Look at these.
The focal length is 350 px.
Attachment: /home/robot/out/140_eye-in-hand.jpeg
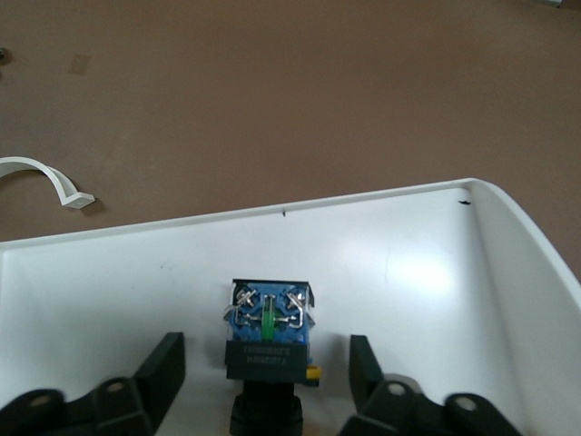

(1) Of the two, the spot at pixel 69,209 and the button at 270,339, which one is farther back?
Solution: spot at pixel 69,209
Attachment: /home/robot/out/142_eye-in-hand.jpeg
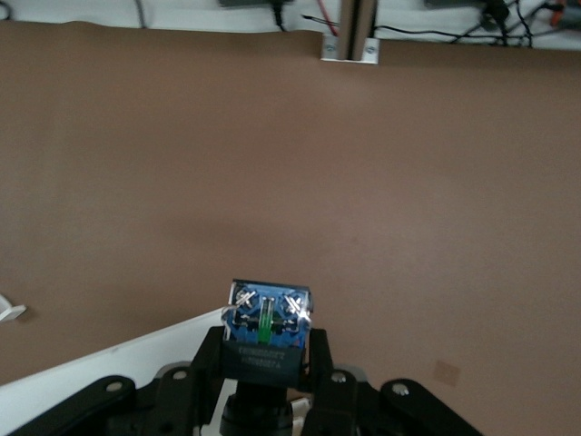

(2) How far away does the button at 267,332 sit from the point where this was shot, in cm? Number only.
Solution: 15.0
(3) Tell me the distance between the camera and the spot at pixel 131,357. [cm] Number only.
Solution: 25.5
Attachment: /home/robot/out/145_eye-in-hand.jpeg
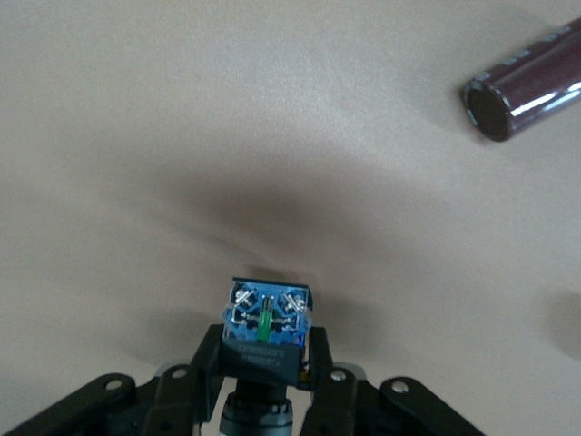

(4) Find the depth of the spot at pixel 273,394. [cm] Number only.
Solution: 15.0
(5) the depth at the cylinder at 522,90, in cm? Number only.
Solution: 13.3
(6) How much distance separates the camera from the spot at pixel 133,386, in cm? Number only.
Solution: 11.3
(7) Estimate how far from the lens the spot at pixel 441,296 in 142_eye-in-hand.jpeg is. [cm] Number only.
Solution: 45.5
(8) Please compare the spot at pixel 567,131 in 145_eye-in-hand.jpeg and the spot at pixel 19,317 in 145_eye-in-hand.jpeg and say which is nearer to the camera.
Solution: spot at pixel 567,131 in 145_eye-in-hand.jpeg
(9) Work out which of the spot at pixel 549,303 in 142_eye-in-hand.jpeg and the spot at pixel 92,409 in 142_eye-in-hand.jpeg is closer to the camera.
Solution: spot at pixel 92,409 in 142_eye-in-hand.jpeg
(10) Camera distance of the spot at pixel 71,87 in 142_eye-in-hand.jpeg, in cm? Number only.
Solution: 55.1
